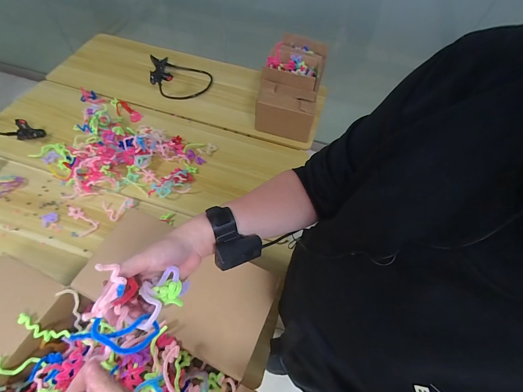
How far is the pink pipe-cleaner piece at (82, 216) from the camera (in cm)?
85.7
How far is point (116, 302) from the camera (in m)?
0.279
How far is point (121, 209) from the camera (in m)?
0.869
